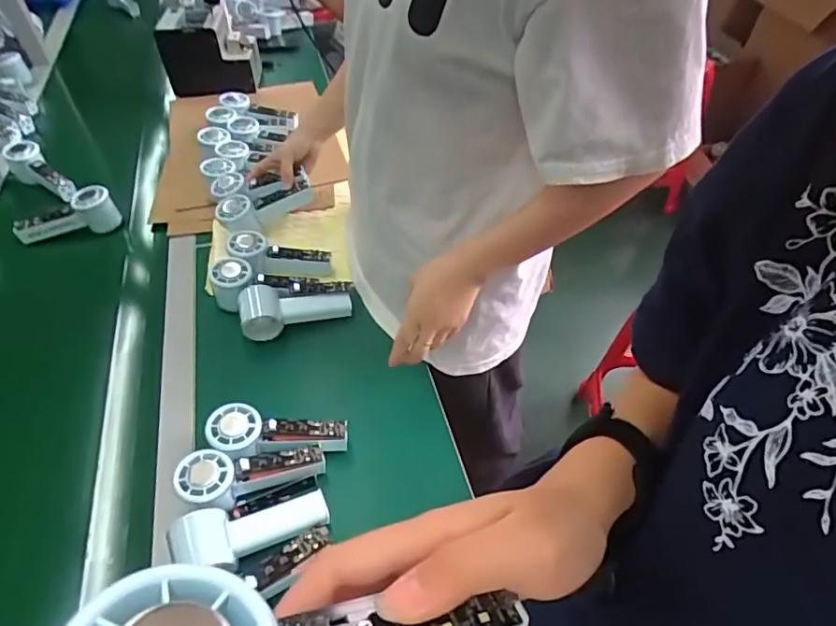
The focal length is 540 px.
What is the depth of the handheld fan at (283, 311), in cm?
72.9
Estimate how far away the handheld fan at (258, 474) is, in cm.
56.6
